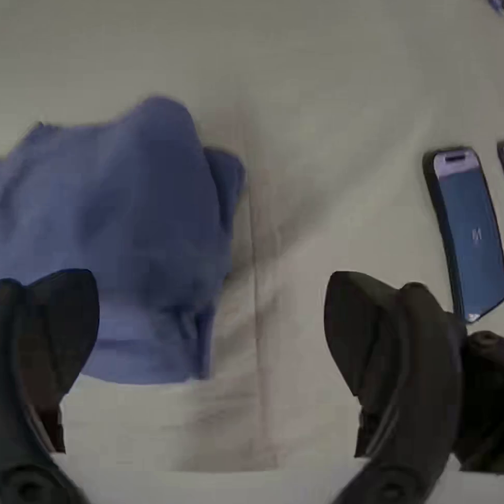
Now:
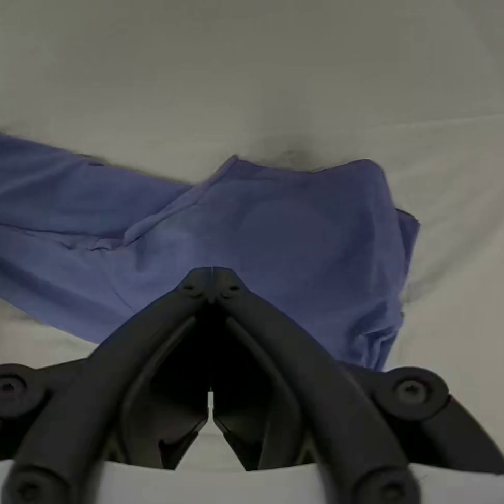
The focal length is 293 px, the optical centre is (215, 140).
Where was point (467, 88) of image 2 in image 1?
[333, 9]
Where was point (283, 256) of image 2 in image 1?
[53, 217]
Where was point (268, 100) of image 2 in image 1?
[84, 58]
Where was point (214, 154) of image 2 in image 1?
[27, 124]
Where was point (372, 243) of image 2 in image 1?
[153, 191]
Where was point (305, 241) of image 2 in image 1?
[75, 198]
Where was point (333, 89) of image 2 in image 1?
[156, 34]
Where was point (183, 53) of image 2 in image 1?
[14, 32]
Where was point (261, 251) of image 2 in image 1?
[35, 214]
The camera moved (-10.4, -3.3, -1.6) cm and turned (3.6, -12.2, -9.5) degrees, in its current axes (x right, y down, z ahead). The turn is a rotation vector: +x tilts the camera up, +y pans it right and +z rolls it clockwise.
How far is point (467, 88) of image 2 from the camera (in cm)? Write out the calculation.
Match in image 1: (333, 9)
Lens distortion: too large to triangulate
Depth: about 27.0 cm
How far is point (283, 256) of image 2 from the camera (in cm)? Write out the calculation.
Match in image 1: (53, 217)
Lens distortion: too large to triangulate
Depth: about 16.8 cm
